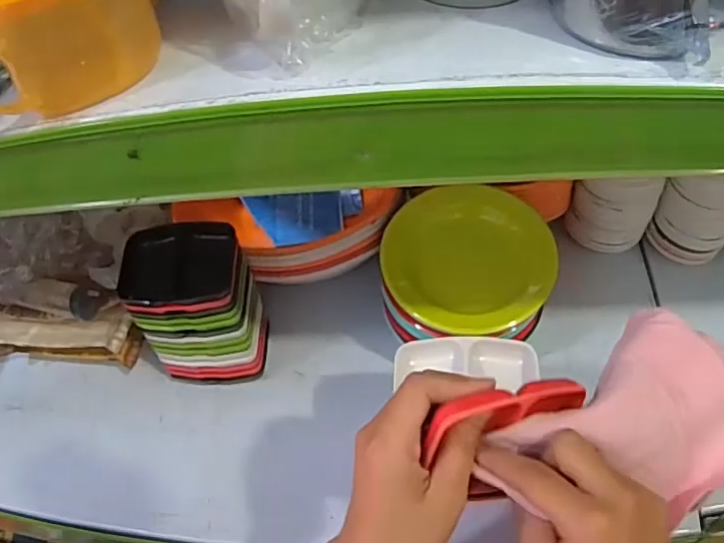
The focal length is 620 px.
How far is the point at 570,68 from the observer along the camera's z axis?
0.794 feet

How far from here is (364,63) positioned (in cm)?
25.8

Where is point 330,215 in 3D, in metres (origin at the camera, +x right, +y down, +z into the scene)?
(-0.033, -0.058, 0.635)

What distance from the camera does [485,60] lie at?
25.0cm

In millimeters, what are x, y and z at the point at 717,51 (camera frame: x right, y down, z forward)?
(168, -103, 243)

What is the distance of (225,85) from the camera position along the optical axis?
0.26m

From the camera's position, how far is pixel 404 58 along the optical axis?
257mm

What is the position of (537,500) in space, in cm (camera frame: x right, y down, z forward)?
(8.3, 11.0, 27.3)

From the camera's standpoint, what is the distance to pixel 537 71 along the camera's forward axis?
0.24 metres

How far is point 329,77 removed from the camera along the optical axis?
254 mm

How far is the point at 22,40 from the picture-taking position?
23.2 centimetres

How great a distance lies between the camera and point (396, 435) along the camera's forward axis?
0.943ft

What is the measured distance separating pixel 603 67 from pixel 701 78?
46mm
